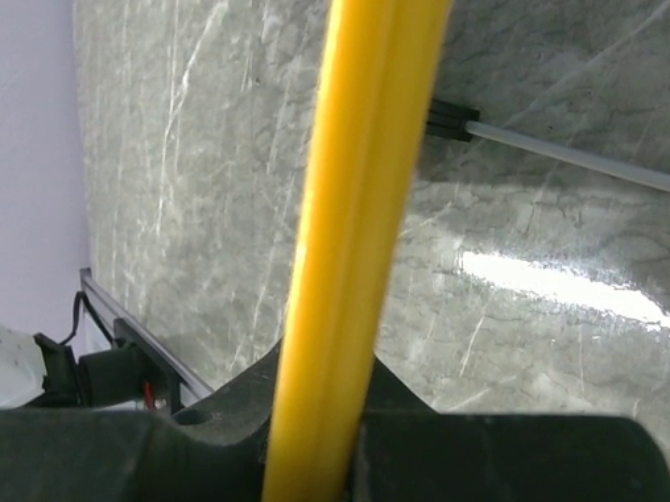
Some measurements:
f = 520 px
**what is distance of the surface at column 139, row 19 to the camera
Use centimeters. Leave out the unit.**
50.5

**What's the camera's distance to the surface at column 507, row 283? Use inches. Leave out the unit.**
8.1

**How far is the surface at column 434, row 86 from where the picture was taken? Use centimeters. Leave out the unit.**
22.6

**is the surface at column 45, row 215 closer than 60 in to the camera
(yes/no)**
yes

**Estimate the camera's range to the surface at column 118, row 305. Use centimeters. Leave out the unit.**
68.7

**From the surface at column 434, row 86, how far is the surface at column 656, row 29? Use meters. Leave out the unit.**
0.091

